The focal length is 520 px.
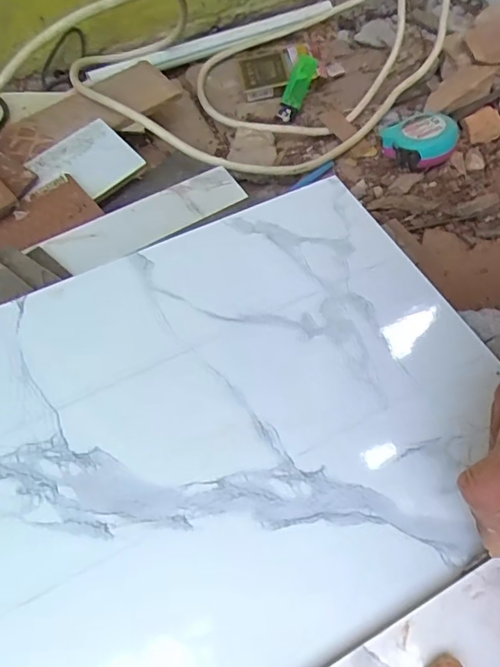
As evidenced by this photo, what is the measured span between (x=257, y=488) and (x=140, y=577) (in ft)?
0.243

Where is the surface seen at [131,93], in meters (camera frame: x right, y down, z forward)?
(-0.126, -0.256, 0.557)

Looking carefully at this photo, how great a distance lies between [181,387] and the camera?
317mm

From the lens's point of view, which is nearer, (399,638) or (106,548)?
(399,638)

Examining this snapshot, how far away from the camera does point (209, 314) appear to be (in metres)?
0.344

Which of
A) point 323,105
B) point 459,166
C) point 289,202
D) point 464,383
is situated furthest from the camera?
point 323,105

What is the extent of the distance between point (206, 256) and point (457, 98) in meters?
0.384

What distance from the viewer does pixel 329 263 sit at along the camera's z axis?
0.366 m

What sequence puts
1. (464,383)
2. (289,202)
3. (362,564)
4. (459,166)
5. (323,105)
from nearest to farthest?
(362,564) → (464,383) → (289,202) → (459,166) → (323,105)

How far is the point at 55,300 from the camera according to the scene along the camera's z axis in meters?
0.349

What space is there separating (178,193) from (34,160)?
0.474 feet

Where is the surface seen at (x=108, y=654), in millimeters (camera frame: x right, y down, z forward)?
(-67, 150, 245)

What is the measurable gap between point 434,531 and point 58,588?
194 millimetres

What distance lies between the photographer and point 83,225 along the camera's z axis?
454 millimetres

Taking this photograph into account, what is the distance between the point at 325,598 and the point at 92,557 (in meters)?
0.120

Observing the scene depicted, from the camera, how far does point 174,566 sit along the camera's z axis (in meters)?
0.266

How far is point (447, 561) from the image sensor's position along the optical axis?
26.7cm

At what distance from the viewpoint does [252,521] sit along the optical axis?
0.907 ft

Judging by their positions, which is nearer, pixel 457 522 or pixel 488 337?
pixel 457 522

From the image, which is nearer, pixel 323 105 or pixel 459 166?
pixel 459 166

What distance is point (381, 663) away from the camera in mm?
236

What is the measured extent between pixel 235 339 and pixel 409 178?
1.060ft

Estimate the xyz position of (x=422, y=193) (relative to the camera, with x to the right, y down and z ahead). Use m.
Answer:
(0.177, -0.143, 0.533)
